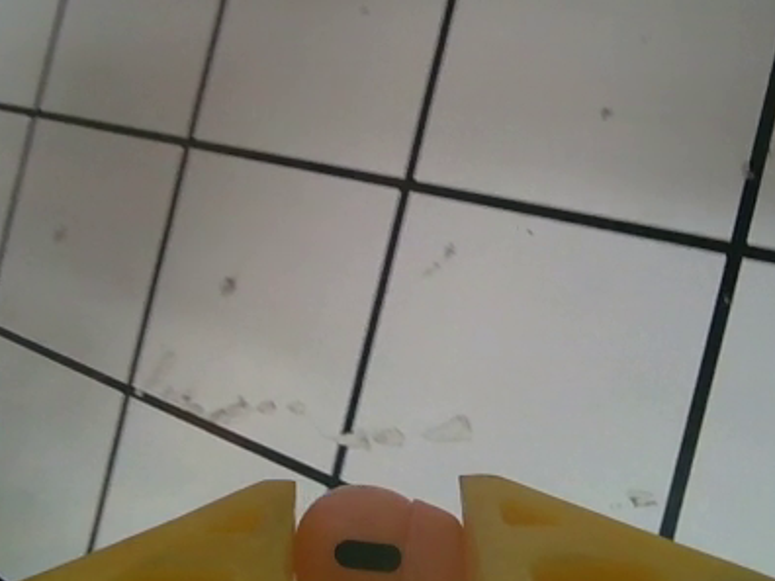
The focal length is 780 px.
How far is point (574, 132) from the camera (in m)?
0.226
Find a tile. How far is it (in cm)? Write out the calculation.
Pixel: (617, 24)
Edge pixels: (461, 0), (768, 68)
Apparent span = √((768 - 461)² + (68 - 0)²) = 314 px
Physical span ≈ 9.4 cm
Depth = focal length · physical span / apparent span = 780 · 9.4 / 314 = 23.4 cm
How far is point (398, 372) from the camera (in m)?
0.245
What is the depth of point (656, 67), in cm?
21.6
